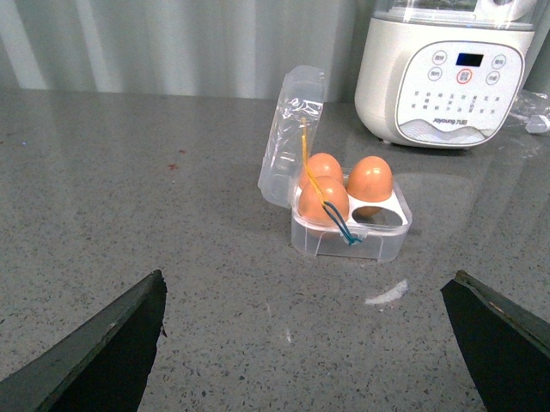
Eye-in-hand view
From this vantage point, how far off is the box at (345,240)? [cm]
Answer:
26.7 cm or so.
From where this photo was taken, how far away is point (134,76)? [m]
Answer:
0.694 m or so.
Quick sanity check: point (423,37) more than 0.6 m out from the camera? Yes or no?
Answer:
No
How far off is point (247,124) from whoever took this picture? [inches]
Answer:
About 23.0 in.
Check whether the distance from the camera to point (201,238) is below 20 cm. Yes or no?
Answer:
No
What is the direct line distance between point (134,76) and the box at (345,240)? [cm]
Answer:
It comes to 62.1 cm.
